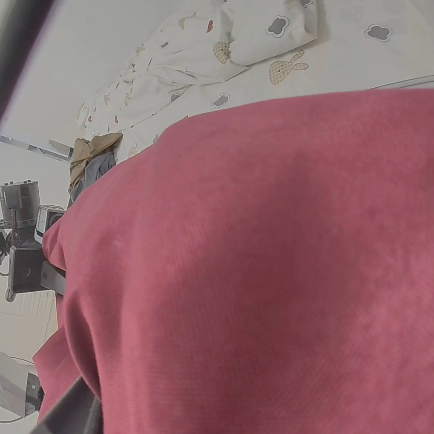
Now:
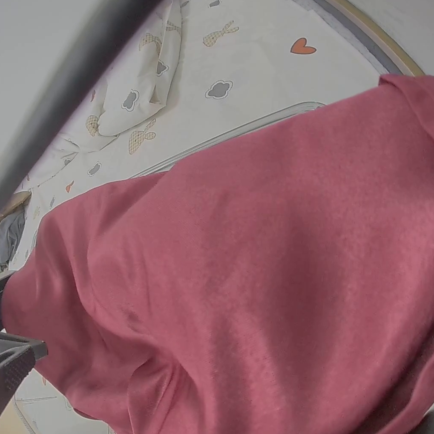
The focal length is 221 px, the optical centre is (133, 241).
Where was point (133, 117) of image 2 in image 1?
[279, 45]
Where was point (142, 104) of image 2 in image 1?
[294, 31]
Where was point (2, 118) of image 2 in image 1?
[86, 60]
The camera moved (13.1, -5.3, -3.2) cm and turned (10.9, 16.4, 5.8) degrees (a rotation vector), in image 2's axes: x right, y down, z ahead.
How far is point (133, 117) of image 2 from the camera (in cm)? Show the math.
In image 1: (279, 45)
Lens distortion: too large to triangulate
Depth ≈ 40.8 cm
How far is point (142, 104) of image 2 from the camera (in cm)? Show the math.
In image 1: (294, 31)
Lens distortion: too large to triangulate
Depth ≈ 37.2 cm
